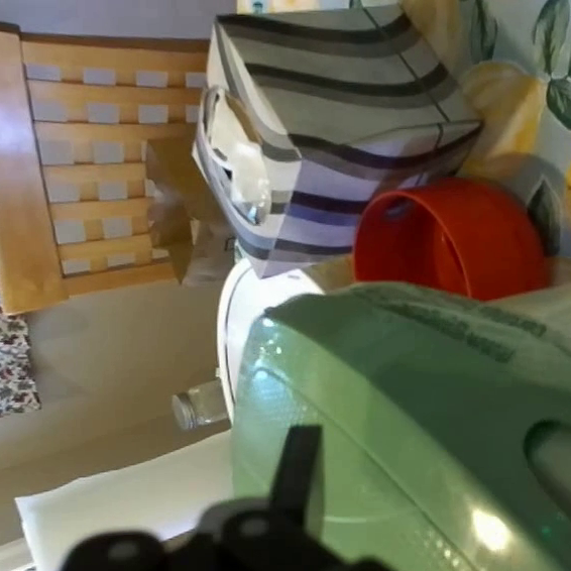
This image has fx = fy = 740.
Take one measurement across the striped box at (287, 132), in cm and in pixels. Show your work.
Actual span ≈ 15.9 cm
Edge pixels: (208, 180), (430, 47)
Span in pixels = √((430 - 208)² + (180 - 47)²) = 259 px
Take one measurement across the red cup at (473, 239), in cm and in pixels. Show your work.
Actual span ≈ 11.6 cm
Edge pixels: (360, 221), (542, 250)
Span in pixels = √((542 - 360)² + (250 - 221)²) = 184 px
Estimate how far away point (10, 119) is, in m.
0.921
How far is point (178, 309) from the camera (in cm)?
208.6
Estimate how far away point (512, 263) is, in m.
0.406
